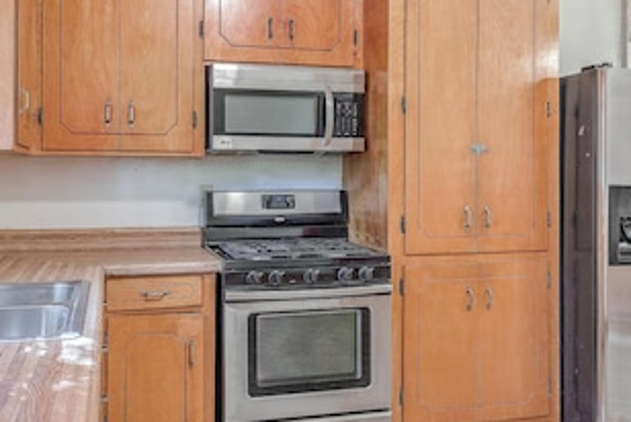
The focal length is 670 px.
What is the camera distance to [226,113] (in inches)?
119

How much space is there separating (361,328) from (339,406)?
13.6 inches

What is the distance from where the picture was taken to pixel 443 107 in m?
3.15

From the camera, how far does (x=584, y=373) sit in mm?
3274

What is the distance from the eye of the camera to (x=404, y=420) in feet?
10.3

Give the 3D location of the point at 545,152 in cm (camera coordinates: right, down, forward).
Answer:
(110, -28, 332)

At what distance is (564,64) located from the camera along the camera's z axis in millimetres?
4024

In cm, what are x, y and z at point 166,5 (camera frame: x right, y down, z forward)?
(-68, -94, 300)

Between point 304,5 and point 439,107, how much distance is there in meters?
0.80

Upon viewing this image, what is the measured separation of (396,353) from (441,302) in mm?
317

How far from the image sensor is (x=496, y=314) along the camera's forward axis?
3273 mm

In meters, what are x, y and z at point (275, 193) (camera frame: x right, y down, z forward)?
(-0.21, -0.09, 3.35)

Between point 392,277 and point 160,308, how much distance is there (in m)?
1.03

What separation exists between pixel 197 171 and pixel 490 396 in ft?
5.81

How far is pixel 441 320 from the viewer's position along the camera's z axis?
3184 mm

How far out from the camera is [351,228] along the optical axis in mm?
3473

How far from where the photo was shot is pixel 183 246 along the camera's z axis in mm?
3279

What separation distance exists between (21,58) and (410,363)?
2159mm
